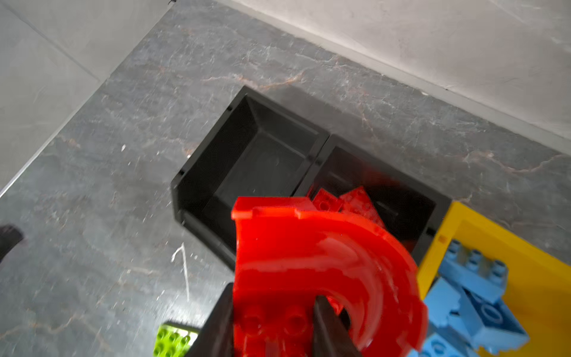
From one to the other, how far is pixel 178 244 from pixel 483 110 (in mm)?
467

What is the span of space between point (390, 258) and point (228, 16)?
478mm

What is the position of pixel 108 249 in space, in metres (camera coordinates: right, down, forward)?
(-0.249, 0.100, 0.302)

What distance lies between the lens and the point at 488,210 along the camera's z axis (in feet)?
0.779

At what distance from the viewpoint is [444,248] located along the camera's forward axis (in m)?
0.166

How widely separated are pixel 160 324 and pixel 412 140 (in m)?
0.408

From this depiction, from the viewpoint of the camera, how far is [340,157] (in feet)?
0.723

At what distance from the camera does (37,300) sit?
0.299 m

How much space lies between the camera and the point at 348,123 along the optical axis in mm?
294

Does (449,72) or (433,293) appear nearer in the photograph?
(433,293)

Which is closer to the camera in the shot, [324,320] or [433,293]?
[324,320]

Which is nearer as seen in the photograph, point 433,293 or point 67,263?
point 433,293

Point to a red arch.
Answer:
(309, 247)

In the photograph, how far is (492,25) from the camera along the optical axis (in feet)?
0.730

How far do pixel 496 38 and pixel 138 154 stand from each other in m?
0.510

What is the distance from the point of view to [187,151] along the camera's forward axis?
326 millimetres

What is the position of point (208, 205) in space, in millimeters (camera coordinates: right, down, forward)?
(-94, 36, 290)

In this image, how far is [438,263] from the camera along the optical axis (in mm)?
163
